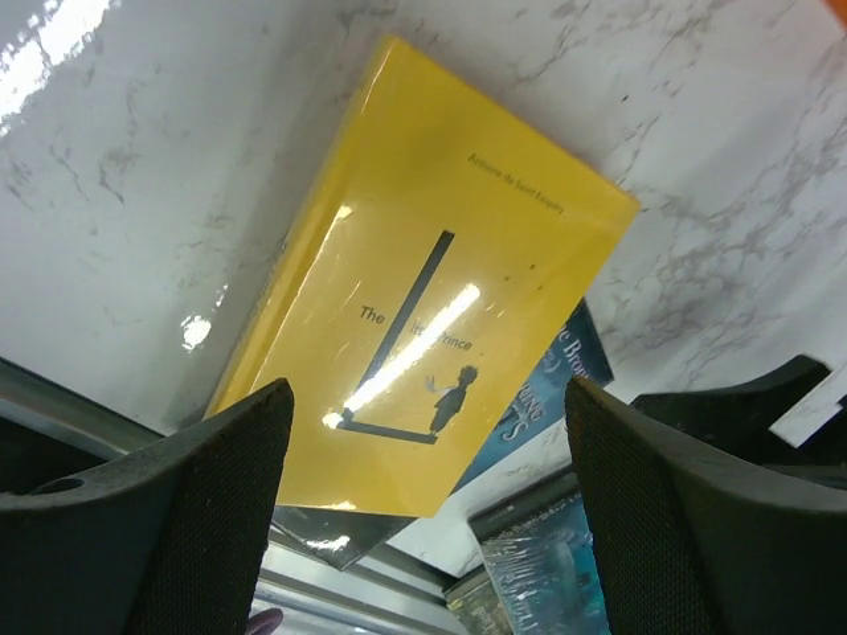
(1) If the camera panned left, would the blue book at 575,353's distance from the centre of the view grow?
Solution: Yes
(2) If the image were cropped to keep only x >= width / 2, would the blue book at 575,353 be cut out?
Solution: No
